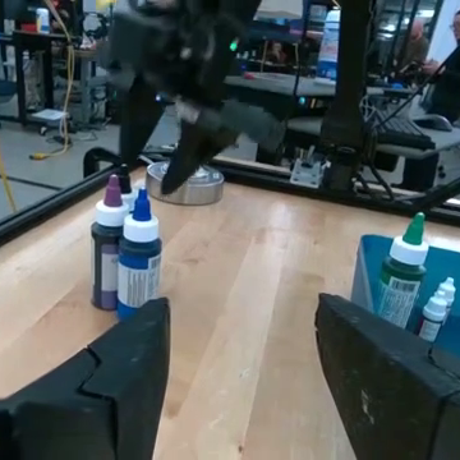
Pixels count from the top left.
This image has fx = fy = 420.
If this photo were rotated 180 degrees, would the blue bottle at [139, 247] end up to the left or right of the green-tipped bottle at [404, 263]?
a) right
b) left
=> a
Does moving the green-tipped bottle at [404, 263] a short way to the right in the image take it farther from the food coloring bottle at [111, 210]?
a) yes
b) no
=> a
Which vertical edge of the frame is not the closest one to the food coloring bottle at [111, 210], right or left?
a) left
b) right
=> b
